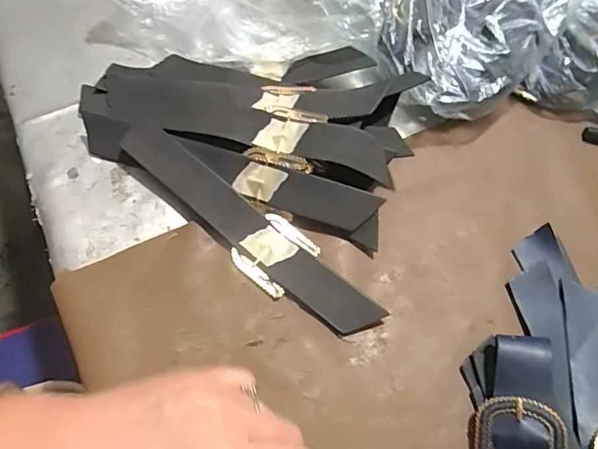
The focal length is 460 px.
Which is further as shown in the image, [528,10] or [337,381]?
[528,10]

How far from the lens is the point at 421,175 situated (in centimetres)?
36.4

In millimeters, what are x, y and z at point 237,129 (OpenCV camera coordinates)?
(-46, -71, 340)

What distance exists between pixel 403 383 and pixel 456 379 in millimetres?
35

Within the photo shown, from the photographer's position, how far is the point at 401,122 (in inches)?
15.39

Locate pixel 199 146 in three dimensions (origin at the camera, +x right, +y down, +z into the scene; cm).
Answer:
(-7.3, -5.8, 33.8)

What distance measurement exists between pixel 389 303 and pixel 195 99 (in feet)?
0.708

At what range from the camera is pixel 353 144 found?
0.331 m

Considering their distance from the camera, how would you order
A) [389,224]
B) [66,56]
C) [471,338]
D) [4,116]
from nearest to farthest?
[471,338] → [389,224] → [66,56] → [4,116]

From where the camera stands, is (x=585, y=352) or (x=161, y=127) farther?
(x=161, y=127)

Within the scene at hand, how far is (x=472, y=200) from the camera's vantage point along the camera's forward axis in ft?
1.174

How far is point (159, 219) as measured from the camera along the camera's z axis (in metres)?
0.333

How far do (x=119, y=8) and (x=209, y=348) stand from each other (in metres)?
0.305

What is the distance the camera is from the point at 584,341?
30.3cm

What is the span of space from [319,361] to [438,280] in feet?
0.346

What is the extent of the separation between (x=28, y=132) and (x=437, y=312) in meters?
0.344

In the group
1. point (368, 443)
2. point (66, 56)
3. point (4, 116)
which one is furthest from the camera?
point (4, 116)

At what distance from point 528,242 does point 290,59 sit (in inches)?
9.64

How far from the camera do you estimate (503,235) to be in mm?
348

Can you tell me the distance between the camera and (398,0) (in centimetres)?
38.1

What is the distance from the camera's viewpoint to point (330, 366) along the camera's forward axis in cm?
29.5

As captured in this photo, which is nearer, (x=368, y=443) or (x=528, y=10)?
(x=368, y=443)

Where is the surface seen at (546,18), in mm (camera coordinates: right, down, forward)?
(198, -164, 365)
